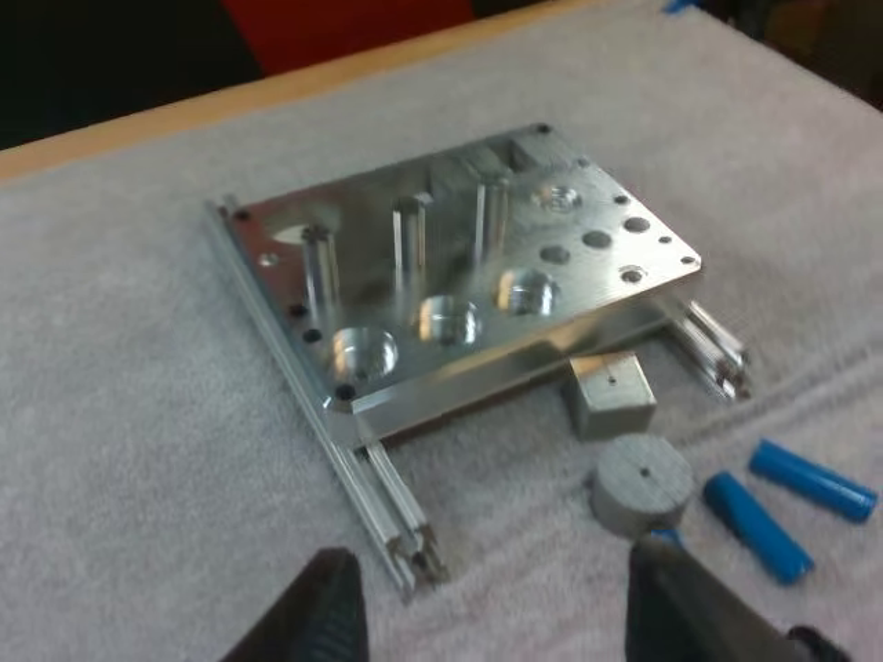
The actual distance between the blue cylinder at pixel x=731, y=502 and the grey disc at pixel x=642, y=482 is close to 50 millimetres.
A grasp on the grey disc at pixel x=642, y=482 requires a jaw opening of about 46 millimetres.
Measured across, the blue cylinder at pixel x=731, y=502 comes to 19 millimetres.
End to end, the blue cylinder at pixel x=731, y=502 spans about 65 millimetres.
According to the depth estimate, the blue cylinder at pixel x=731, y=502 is 439 millimetres from the camera.
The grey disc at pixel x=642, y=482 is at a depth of 430 millimetres.
